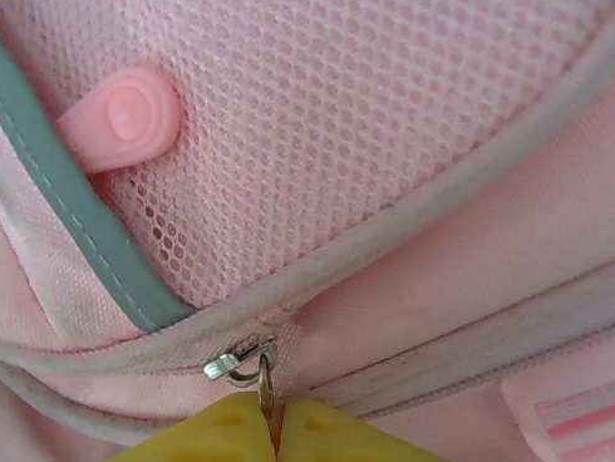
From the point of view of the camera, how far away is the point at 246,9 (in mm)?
69

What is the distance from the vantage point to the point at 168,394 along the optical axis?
99mm

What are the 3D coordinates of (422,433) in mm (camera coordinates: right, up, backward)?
(25, -44, -108)

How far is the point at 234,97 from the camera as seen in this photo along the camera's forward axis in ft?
0.238

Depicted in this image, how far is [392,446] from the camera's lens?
0.235ft

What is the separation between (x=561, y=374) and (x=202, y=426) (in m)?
0.066

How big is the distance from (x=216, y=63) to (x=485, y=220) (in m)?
0.051

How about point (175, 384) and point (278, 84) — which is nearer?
point (278, 84)

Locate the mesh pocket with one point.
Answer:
(379,107)

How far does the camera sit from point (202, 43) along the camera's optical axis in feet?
0.235

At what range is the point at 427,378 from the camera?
3.73 inches

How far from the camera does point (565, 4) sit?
64 mm

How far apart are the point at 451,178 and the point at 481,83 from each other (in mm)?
13

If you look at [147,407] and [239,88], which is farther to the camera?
[147,407]

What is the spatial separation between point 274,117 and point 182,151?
1.7 centimetres

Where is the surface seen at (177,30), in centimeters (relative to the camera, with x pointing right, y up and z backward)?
(-1.9, 3.0, -7.2)

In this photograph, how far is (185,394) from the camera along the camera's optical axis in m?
0.098
